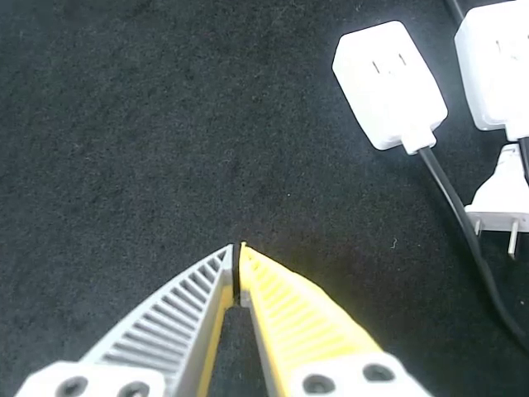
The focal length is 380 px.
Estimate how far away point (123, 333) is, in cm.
8.9
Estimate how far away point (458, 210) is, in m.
0.15
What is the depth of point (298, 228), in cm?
15.7
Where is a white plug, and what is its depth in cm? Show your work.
Pixel: (386, 80)
Edges: (361, 30), (420, 148)
Size in the image = sqrt((420 - 361)^2 + (148 - 30)^2) = 132 px
Actual size ≈ 5.5 cm
Distance from the camera = focal length * actual size / size in the image = 380 * 5.5 / 132 = 15.8 cm
